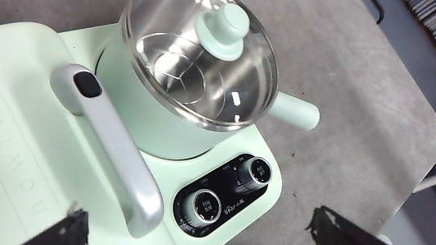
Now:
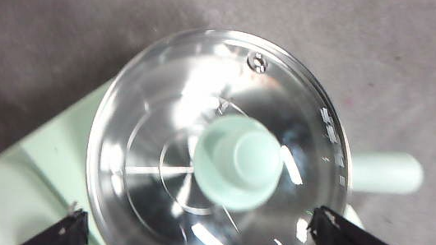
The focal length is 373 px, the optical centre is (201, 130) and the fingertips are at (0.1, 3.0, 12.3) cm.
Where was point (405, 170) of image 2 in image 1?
[309, 110]
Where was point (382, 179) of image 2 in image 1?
[295, 111]
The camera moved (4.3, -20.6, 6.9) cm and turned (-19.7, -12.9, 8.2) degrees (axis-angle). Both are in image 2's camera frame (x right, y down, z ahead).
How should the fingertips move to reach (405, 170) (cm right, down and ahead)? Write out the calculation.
In image 1: (309, 110)
Lens distortion: small
Without the rotation = (309, 110) rotated by (19.7, 12.9, -8.2) degrees = (410, -62)
Shift in y = -62 - 170 = -232 px
Pixels from centre = -62 - 130 = -192 px
Depth = (focal length × move down - pixels from centre × move ahead) / shift = (373 × (-20.6) - (-192) × 6.9) / (-232) = (-7683.8 - (-1324.8)) / (-232) = -6359 / (-232) = 27.4 cm
Right of the camera ≈ 14.8 cm
Down from the camera ≈ 2.9 cm
Offset = (right, down, depth) - fingertips = (14.8, 2.9, 27.4) - (0.1, 3.0, 12.3) = (14.7, -0.1, 15.1) cm
Between the fingers? no
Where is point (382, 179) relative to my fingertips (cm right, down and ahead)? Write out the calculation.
In image 1: (295, 111)
Lens distortion: small
Without the rotation = (295, 111) rotated by (19.7, 12.9, -8.2) degrees = (391, -57)
Shift in y = -57 - 179 = -236 px
Pixels from centre = -57 - 130 = -187 px
Depth = (focal length × move down - pixels from centre × move ahead) / shift = (373 × (-20.6) - (-187) × 6.9) / (-236) = (-7683.8 - (-1290.3)) / (-236) = -6393.5 / (-236) = 27.1 cm
Right of the camera ≈ 13.0 cm
Down from the camera ≈ 3.6 cm
Offset = (right, down, depth) - fingertips = (13.0, 3.6, 27.1) - (0.1, 3.0, 12.3) = (12.9, 0.6, 14.8) cm
Between the fingers? no
